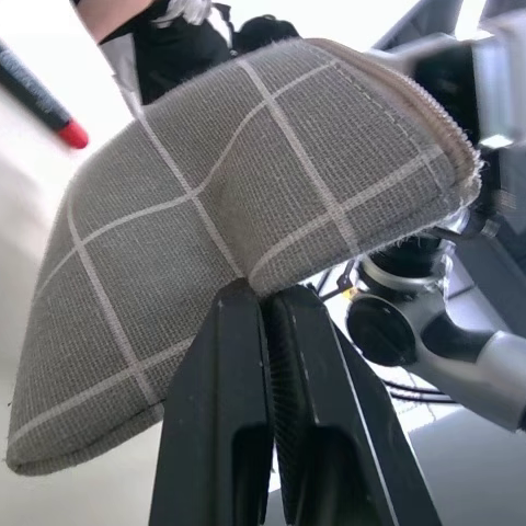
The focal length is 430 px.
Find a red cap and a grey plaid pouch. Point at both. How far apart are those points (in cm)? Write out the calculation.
Red cap: pixel (75, 136), depth: about 34.0 cm
Grey plaid pouch: pixel (298, 158), depth: about 9.8 cm
Difference across the image: about 15.6 cm
Depth difference = 34.0 - 9.8 = 24.2 cm
Straight-line distance = sqrt(difference across the image^2 + depth difference^2) = sqrt(15.6^2 + 24.2^2) = 28.8 cm
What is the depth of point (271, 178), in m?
0.100
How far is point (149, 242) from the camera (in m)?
0.119
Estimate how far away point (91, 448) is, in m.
0.097
